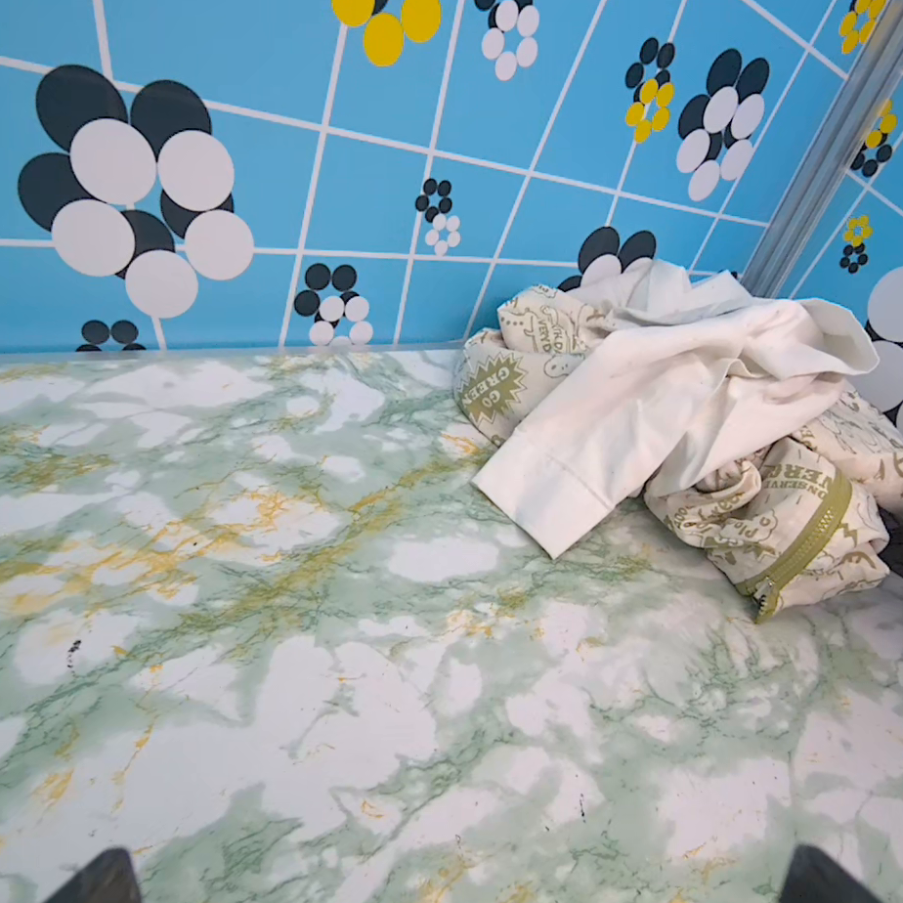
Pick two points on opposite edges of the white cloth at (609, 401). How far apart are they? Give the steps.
True span ~ 28.5 cm
Opposite edges: (478, 473), (795, 301)
Span in pixels = sqrt((795 - 478)**2 + (473 - 301)**2) = 361 px
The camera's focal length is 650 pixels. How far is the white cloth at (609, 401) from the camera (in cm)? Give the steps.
Distance = focal length * true span / span in pixels = 650 * 28.5 / 361 = 51.3 cm
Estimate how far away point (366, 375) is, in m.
0.608
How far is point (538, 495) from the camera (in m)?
0.519
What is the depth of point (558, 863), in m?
0.339
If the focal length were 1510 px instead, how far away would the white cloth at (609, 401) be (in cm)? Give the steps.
Distance = focal length * true span / span in pixels = 1510 * 28.5 / 361 = 119.2 cm
